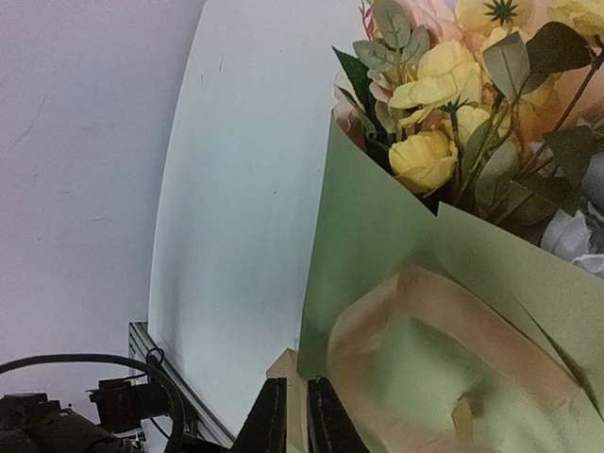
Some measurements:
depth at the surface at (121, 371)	595 millimetres.
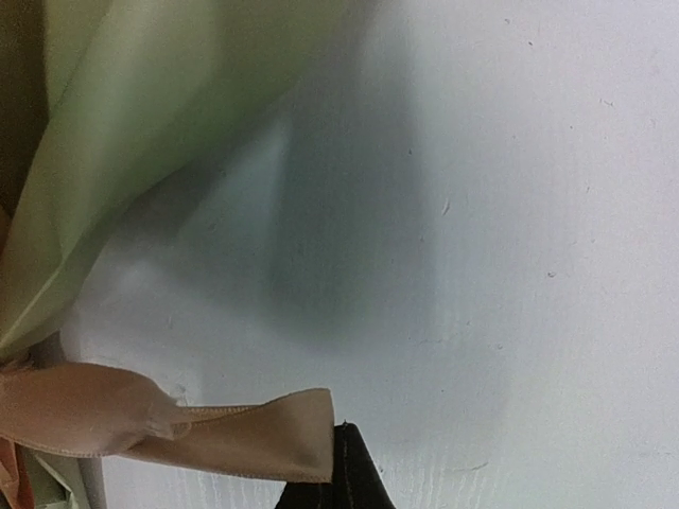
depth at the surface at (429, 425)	110 millimetres.
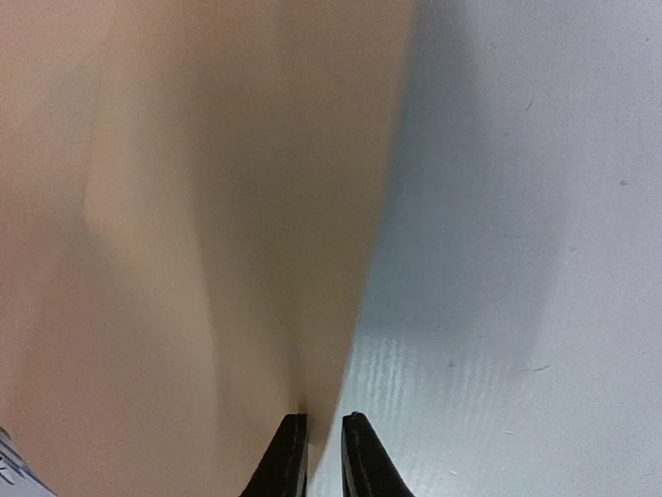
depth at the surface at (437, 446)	128 millimetres.
